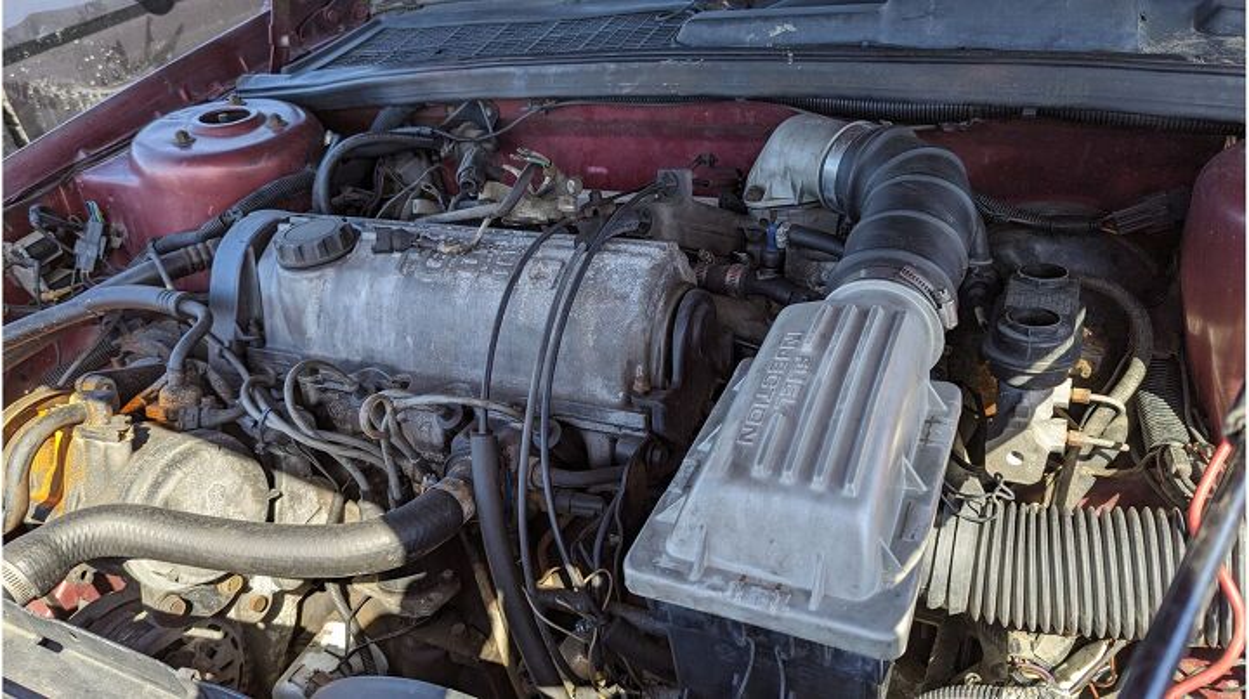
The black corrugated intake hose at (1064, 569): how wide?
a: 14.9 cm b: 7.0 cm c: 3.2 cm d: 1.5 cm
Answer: b
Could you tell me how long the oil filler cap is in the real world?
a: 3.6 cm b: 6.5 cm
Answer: b
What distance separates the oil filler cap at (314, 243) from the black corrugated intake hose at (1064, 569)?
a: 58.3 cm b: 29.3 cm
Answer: a
